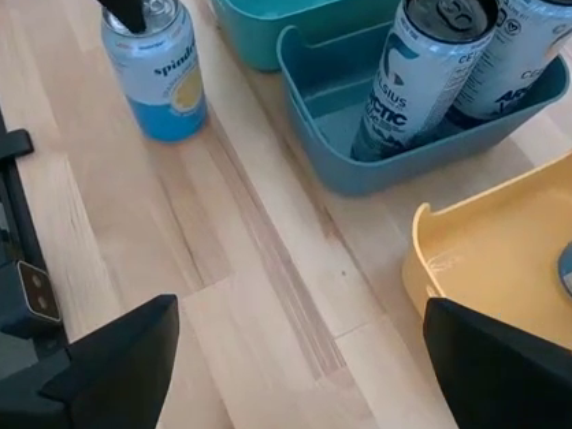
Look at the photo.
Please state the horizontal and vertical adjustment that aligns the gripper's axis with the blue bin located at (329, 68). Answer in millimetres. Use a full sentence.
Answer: To center the blue bin located at (329, 68) on the tool axis, the gripper moves 52 millimetres right and 55 millimetres up.
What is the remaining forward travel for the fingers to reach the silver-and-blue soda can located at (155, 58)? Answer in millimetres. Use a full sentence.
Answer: The forward offset of the silver-and-blue soda can located at (155, 58) from the gripper's fingertips along the tool axis is 234 millimetres.
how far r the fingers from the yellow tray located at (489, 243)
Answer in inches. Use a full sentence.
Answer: The straight-line distance between the gripper tips and the yellow tray located at (489, 243) is 12.2 inches.
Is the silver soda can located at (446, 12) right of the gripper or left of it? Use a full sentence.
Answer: Measured against the claw, the silver soda can located at (446, 12) lies right.
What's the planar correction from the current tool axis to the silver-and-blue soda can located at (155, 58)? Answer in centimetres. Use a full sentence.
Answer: To center the silver-and-blue soda can located at (155, 58) on the tool axis, the gripper moves 8.4 centimetres left and 6.2 centimetres up.
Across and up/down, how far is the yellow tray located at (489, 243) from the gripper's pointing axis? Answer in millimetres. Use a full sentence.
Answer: The sideways and vertical offset from the gripper's axis to the yellow tray located at (489, 243) is 177 millimetres right and 80 millimetres down.
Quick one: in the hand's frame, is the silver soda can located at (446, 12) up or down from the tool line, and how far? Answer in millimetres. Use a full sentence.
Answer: In gripper coordinates, the vertical correction needed to align with the silver soda can located at (446, 12) is 86 millimetres up.
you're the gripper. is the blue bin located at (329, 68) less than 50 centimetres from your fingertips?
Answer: yes
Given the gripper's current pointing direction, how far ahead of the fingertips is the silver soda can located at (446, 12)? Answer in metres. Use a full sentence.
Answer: Along the tool axis, the silver soda can located at (446, 12) sits beyond the tool tip by 0.186 metres.
